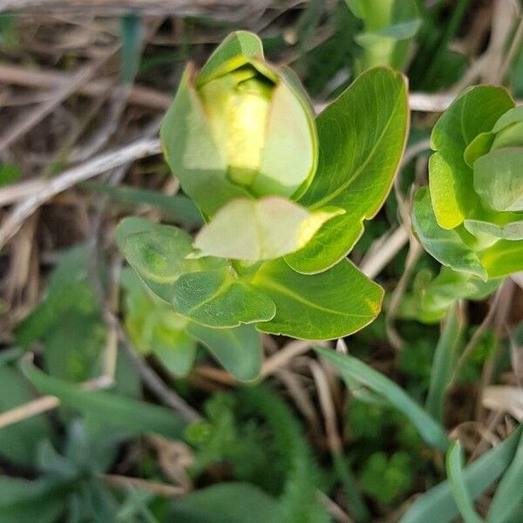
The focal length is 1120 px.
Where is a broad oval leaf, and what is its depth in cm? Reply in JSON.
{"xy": [355, 163], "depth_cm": 19.2}
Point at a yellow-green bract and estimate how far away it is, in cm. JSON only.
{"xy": [240, 129], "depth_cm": 16.3}
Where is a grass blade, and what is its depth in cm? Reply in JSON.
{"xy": [109, 405], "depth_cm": 26.9}
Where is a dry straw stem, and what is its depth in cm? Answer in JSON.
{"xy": [143, 485], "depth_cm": 28.3}
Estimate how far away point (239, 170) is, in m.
0.17
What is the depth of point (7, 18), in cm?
28.1
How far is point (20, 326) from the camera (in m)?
0.29
